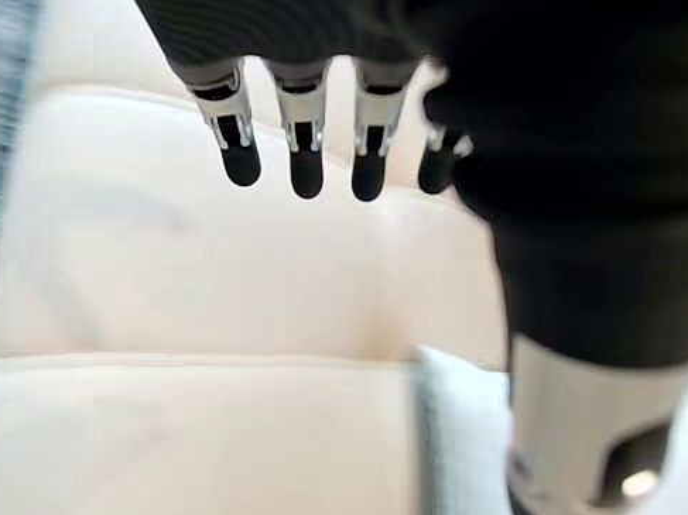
(1) How far away from the viewer does pixel <601, 433> sit? A rough figure will do.
Solution: Pixel <601, 433> sits about 71 mm away.
(2) which one closer to camera, pixel <310, 423> or pixel <418, 361>?
Solution: The closer one is pixel <310, 423>.
(3) What margin of depth does pixel <305, 498> have over pixel <245, 146>? A rough figure will do.
Solution: I'd say 154 mm.
(4) What depth would a depth sensor at the camera report for pixel <288, 481>? A rough figure will do.
Solution: That's 310 mm.
(5) depth from camera for pixel <242, 47>
A rough figure will do.
Solution: Looks like 90 mm.
(6) Let me check the distance from pixel <601, 433> to pixel <418, 361>. A rough figure will do.
Solution: Straight line: 343 mm.
